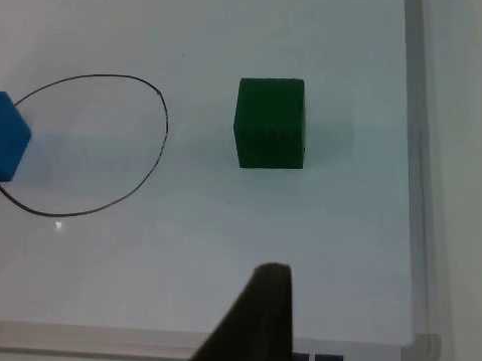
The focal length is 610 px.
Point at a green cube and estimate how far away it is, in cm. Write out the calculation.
Pixel: (270, 124)
Edge pixels: (269, 78), (269, 168)
Size in the image = 168 - 78 = 90 px
Actual size ≈ 6.8 cm
Distance from the camera = focal length * actual size / size in the image = 610 * 6.8 / 90 = 46.1 cm
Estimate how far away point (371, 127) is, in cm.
49.8
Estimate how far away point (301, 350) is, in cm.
38.1
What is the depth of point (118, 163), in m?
0.483
